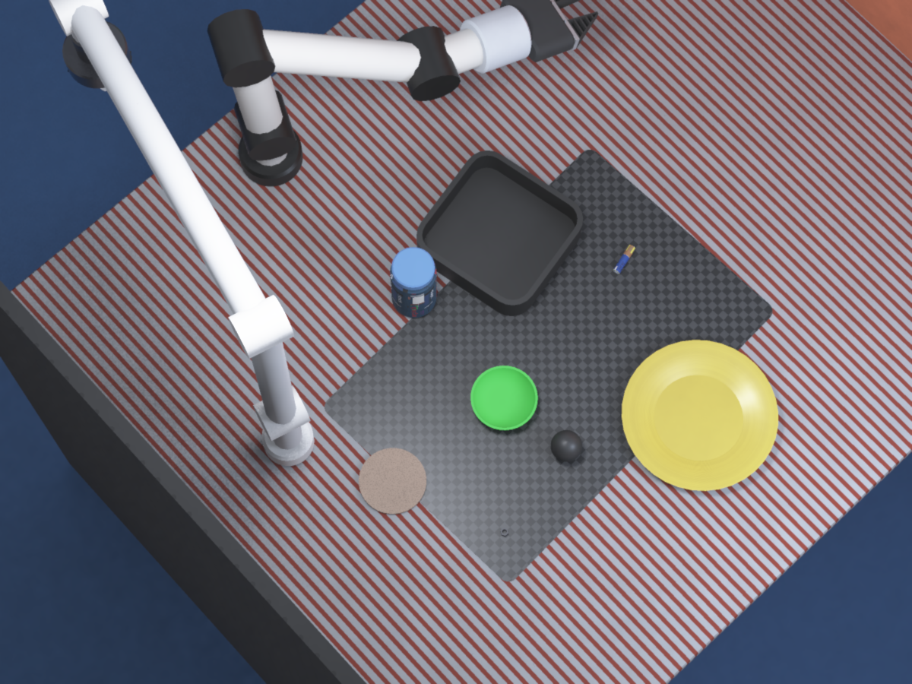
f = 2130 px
Please report the distance between the lens and the plate at (700, 415). Report lengths in feet. -> roughly 9.5ft
Work out how far the bowl at (504, 397) is from the camera's viewpoint. Report lengths in feet. -> roughly 9.5ft
Depth to the ball at (566, 445), please. Report lengths in feet. -> roughly 9.3ft
Looking at this photo, what's the depth of the battery at (624, 259) (feet)? -> roughly 9.7ft
For this image, determine the depth of pixel (166, 552). Report lengths in feet. -> roughly 10.6ft
How much extra distance from the camera does pixel (92, 516) have compared with pixel (519, 521) (feet)? -> roughly 2.7ft
How far does the camera sit from pixel (77, 549) (feet)? -> roughly 12.0ft
I want to know how far pixel (665, 148) is from the camera. Report lengths in feet. -> roughly 9.9ft
